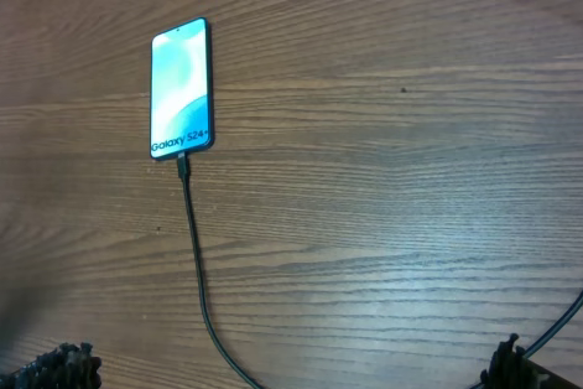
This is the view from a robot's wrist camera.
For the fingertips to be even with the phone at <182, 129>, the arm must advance 348 millimetres.
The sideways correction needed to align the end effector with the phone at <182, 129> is 119 millimetres left.
